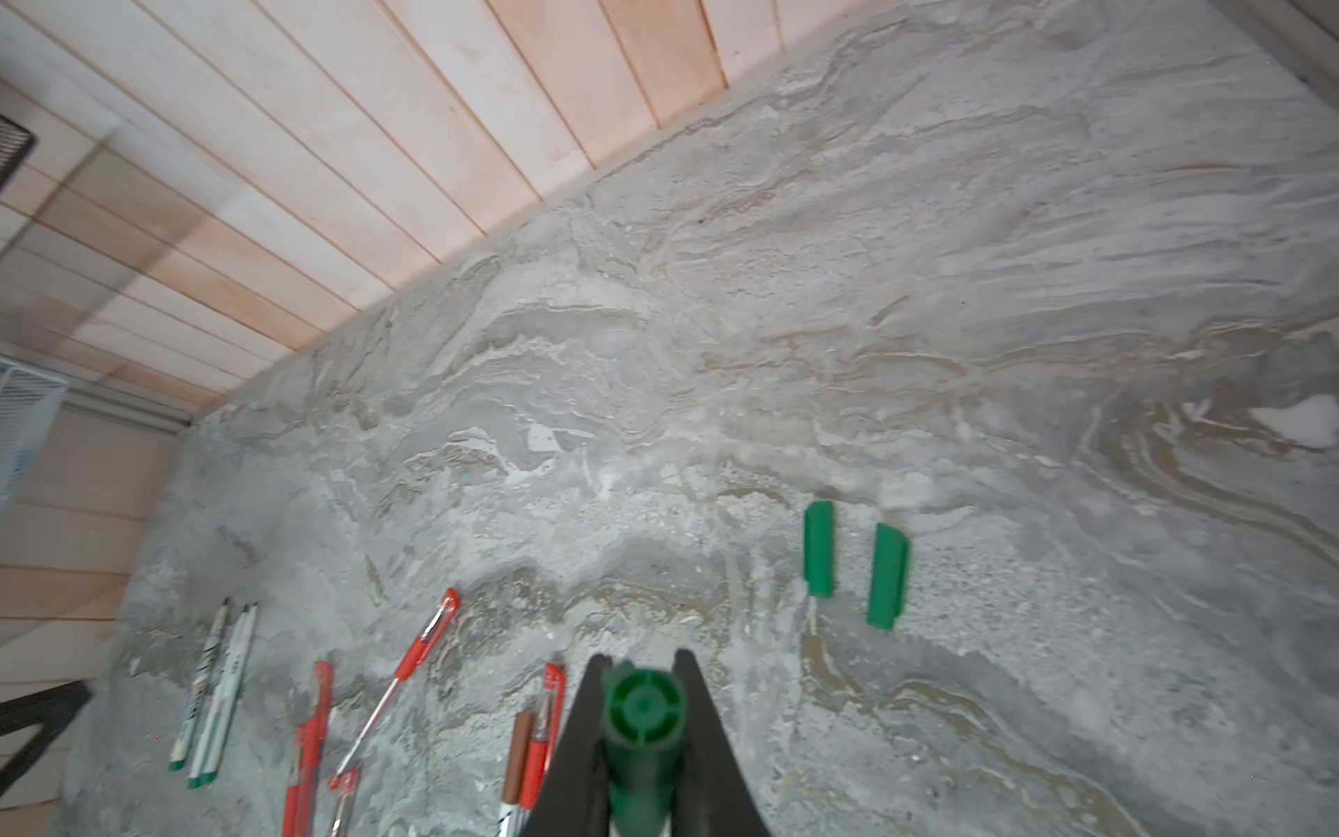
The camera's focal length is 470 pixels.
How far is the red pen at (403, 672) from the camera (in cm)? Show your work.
True span ≈ 15.7 cm
Edges: (329, 782), (457, 594)
Apparent span = √((457 − 329)² + (782 − 594)²) = 227 px
Distance = focal length × true span ÷ apparent span = 470 × 15.7 ÷ 227 = 32.5 cm
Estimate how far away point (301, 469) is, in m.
0.511
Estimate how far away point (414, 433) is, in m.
0.431
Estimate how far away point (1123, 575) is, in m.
0.180
